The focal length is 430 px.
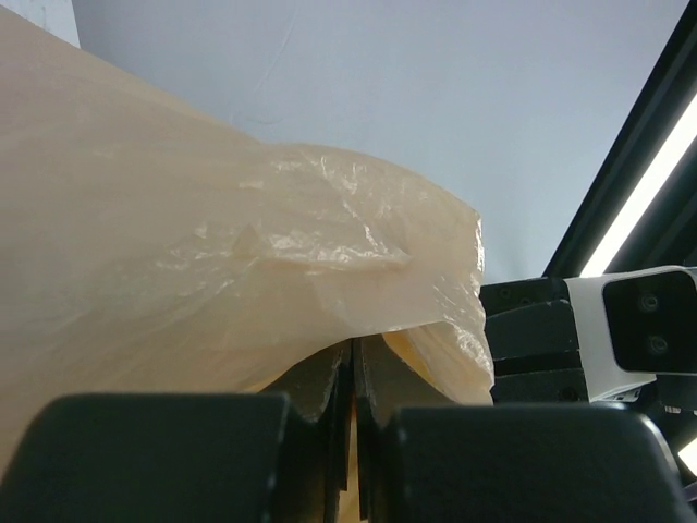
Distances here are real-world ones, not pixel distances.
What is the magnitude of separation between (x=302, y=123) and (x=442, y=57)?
0.25m

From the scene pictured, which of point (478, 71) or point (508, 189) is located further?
point (508, 189)

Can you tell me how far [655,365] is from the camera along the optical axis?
0.18m

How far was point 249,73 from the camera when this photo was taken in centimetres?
64.5

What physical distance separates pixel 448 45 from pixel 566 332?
619mm

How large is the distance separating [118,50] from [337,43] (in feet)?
1.02

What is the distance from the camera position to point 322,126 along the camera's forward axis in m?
0.72

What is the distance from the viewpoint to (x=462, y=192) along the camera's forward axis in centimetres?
85.7

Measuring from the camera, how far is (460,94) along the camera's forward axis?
2.384ft

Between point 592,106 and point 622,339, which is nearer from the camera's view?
point 622,339

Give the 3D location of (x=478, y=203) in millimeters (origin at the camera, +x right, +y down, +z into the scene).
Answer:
(256, -124, 882)

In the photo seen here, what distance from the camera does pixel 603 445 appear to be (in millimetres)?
33

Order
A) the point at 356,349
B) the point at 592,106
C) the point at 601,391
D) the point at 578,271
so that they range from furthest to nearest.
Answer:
the point at 578,271 → the point at 592,106 → the point at 601,391 → the point at 356,349

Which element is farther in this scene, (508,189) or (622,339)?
(508,189)

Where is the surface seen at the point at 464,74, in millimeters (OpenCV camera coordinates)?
(183, -314, 706)

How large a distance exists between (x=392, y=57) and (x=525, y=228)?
494 millimetres

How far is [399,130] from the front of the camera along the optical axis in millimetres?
746

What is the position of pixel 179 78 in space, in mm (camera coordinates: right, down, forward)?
(-261, -274, 630)

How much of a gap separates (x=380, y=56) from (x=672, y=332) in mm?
610

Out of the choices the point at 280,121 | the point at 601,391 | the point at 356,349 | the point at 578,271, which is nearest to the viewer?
the point at 356,349

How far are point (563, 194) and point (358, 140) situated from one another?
1.563 feet

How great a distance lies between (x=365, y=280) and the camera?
0.12m

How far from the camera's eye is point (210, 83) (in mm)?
643
